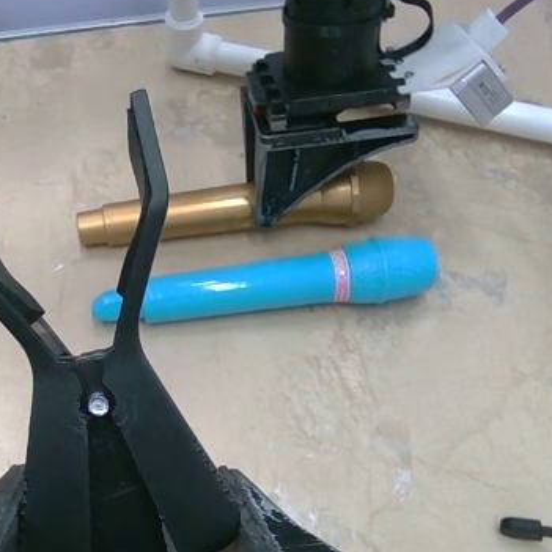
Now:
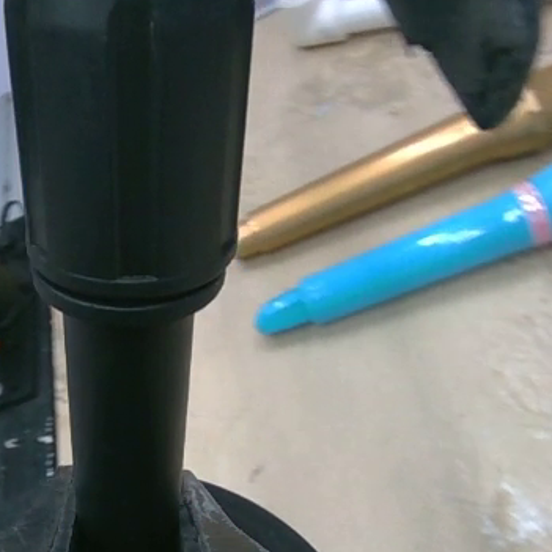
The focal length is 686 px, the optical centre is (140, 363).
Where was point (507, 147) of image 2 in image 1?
[327, 216]
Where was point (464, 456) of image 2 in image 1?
[250, 462]
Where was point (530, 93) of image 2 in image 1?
[355, 179]
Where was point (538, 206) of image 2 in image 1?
[344, 270]
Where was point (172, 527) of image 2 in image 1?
on the gripper
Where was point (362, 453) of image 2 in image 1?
hidden
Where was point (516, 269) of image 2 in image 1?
[314, 317]
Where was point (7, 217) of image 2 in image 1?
out of view
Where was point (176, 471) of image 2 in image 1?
on the gripper
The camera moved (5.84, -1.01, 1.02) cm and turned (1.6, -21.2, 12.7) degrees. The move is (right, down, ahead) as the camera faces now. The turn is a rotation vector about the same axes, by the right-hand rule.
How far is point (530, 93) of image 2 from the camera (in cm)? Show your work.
Same point in image 1: (355, 179)
Lens distortion: too large to triangulate
Depth ≈ 40.2 cm
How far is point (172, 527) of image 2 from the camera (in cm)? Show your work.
Same point in image 1: it moves with the camera, so can't triangulate
Depth ≈ 10.9 cm
